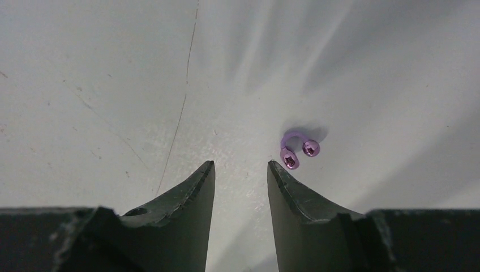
[request] The earbud closer than 10 centimetres to the fingertips? Yes or no?
[reply] yes
